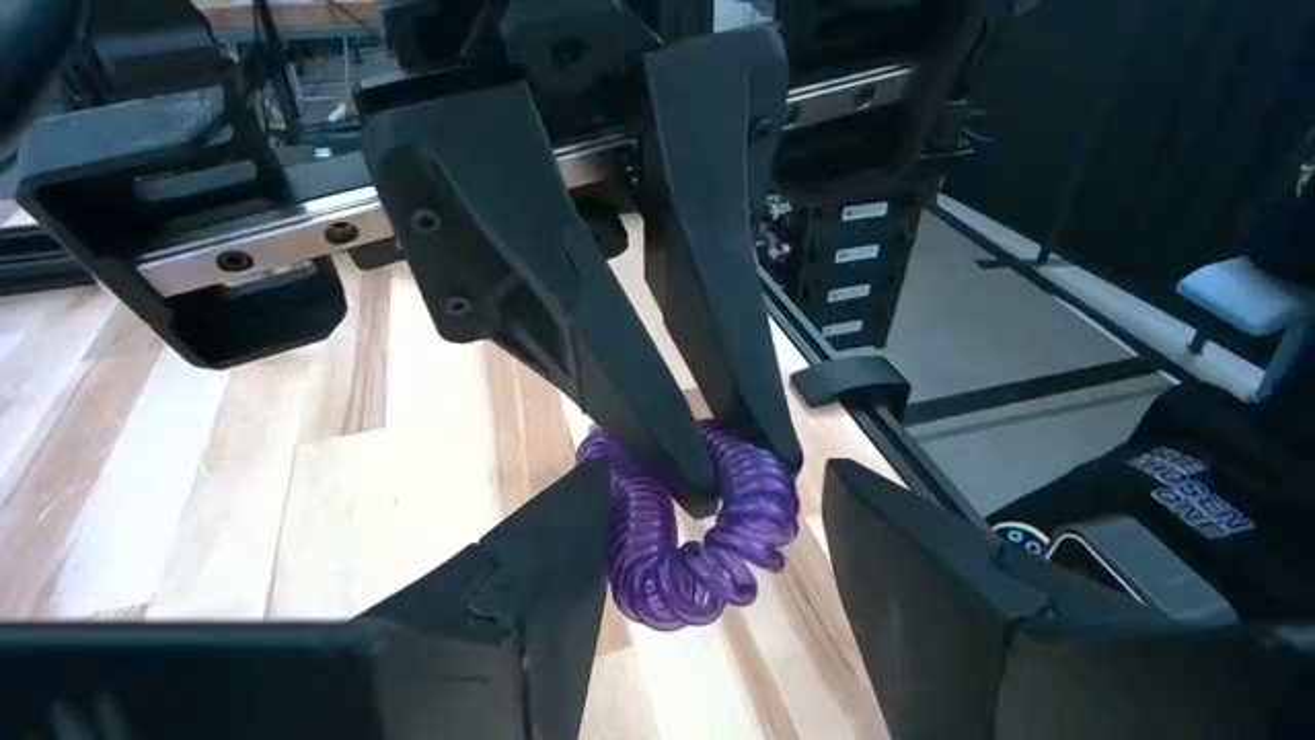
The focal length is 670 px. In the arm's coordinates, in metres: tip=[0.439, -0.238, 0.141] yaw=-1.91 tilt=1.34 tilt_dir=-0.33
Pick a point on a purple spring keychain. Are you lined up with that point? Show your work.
Purple spring keychain: at (687, 556)
Spot straight below the gripper: (723, 493)
Offset right in the image ~ -0.006 m
Offset up in the image ~ -0.016 m
Image right, in the arm's axes = (cos(yaw), sin(yaw)) = (cos(-1.91), sin(-1.91)) = (-0.333, -0.943)
Image up, in the arm's axes = (-sin(yaw), cos(yaw)) = (0.943, -0.333)
Move = offset right * image right + offset up * image up = -0.006 * (-0.333, -0.943) + (-0.016) * (0.943, -0.333) = (-0.013, 0.011) m
Goal = tip + move = (0.439, -0.238) + (-0.013, 0.011) = (0.426, -0.227) m
Distance to move = sqrt((-0.013)**2 + 0.011**2) = 0.017 m
Lined up (within 0.02 m)? 0.017 < 0.02, so yes
